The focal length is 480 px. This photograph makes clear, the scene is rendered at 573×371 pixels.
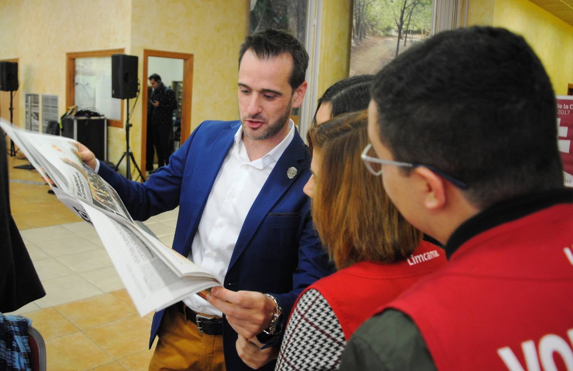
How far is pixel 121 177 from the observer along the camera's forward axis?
5.32 feet

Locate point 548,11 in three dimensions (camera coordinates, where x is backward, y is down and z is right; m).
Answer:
(-8.84, -3.24, 4.88)

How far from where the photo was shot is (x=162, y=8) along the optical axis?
7.87 metres

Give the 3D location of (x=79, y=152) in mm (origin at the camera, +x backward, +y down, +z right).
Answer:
(-1416, -98, -617)

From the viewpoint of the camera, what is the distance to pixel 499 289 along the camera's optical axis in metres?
0.55

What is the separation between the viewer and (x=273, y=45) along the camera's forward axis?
5.28ft

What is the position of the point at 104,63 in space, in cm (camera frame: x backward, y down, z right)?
(-831, -213, -317)

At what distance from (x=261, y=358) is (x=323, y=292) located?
0.45m

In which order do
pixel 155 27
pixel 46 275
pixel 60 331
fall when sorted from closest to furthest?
pixel 60 331 → pixel 46 275 → pixel 155 27

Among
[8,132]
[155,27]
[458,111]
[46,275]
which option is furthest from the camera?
[155,27]

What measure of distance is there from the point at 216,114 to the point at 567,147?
6.36 meters

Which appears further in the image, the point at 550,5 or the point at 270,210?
the point at 550,5

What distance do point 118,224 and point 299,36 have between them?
21.9ft

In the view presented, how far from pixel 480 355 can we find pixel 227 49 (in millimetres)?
8758

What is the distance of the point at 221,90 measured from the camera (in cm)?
877

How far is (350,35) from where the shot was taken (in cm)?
723

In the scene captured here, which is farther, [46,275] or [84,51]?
[84,51]

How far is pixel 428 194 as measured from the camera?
2.15 ft

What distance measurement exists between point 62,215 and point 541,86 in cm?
641

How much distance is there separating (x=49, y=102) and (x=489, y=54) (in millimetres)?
10978

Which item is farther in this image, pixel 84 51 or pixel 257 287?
pixel 84 51

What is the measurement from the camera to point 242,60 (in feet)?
5.48

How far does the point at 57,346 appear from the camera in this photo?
2.99 m
